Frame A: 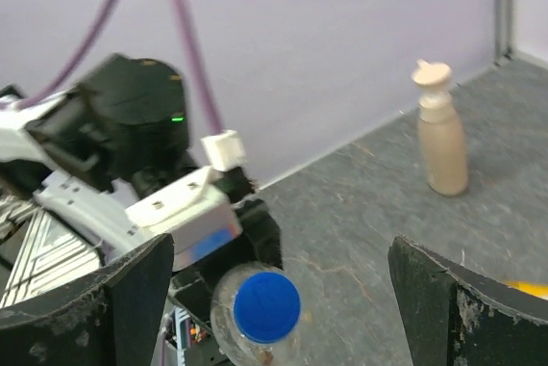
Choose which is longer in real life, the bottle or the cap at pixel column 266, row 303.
The bottle
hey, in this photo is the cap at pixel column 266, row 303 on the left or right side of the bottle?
Left
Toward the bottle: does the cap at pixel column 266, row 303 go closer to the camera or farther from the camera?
Farther
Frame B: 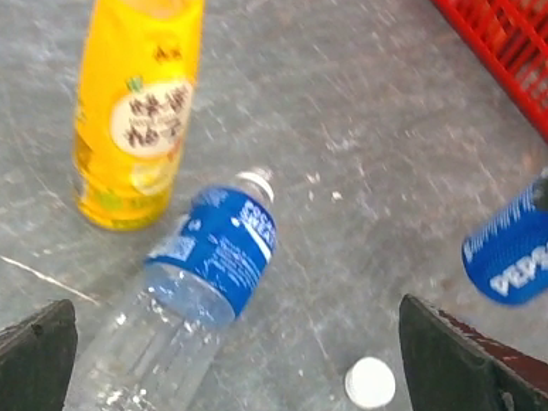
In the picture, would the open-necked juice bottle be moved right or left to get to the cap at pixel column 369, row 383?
Right
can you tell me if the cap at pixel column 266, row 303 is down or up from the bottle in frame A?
Down
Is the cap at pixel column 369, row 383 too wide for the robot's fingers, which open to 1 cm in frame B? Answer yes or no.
Yes
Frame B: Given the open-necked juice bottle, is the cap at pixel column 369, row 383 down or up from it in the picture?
Down
